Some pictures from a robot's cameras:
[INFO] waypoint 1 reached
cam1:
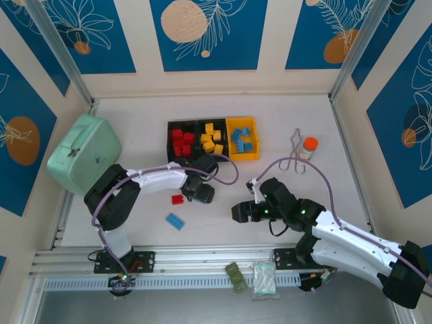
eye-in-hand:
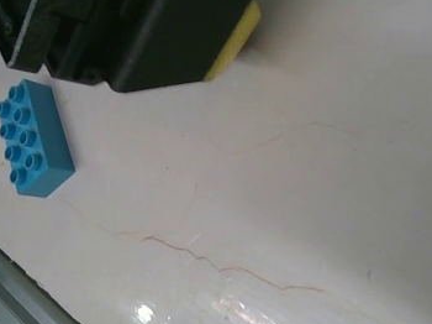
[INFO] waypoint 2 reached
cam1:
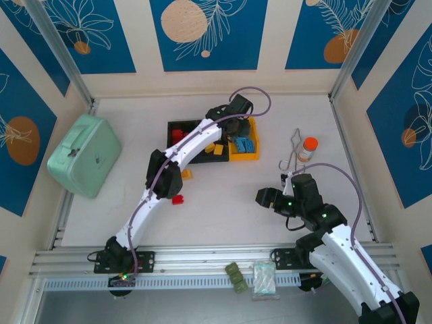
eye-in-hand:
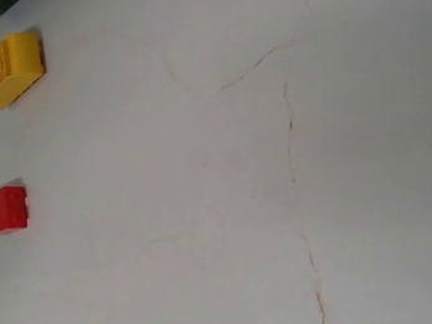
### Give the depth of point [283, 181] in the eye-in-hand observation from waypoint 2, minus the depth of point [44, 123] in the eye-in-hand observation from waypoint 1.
-3.0 inches

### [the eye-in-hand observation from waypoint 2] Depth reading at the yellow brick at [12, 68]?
13.4 inches

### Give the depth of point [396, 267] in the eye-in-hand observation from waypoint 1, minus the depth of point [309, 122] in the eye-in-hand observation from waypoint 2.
-1.3 inches

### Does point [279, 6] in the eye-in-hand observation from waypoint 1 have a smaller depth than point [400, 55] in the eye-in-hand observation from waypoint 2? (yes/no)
no

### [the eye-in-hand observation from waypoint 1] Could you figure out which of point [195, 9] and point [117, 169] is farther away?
point [117, 169]

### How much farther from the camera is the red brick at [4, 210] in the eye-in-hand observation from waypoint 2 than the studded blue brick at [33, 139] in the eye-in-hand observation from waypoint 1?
2.9 inches

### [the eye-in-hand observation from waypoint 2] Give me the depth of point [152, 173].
10.4 inches

